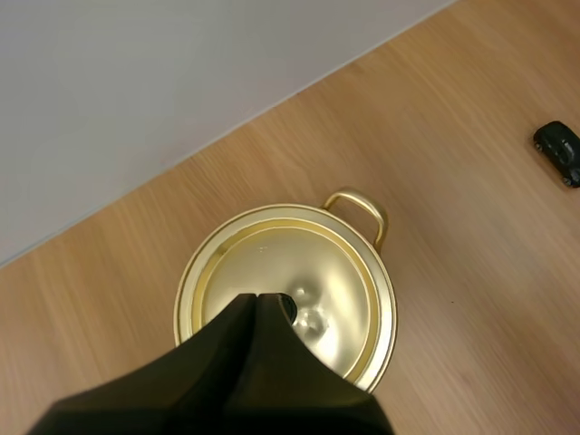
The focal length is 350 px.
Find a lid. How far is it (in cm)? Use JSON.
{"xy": [313, 273], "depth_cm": 27.6}
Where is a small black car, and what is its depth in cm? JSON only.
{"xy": [561, 150], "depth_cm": 32.7}
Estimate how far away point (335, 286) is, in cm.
27.2
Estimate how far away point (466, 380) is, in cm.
30.6
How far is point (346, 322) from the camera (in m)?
0.266
